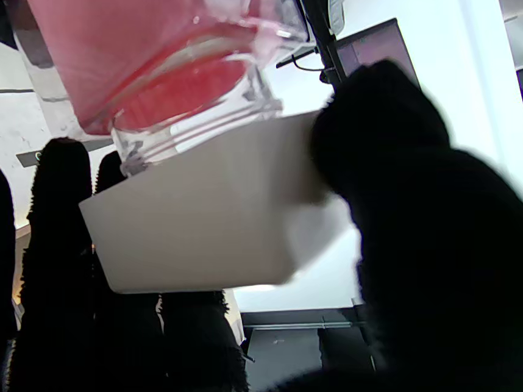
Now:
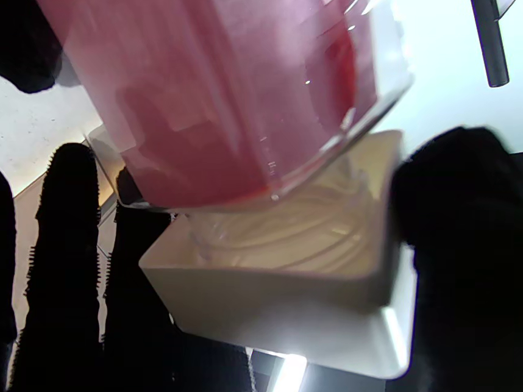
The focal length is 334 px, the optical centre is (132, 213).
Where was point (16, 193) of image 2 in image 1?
out of view
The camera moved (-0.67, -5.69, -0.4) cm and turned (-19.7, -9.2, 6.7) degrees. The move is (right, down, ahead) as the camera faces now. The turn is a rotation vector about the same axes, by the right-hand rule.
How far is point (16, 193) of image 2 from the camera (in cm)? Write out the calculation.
Same point in image 1: out of view, so can't triangulate
Depth ≈ 60.3 cm
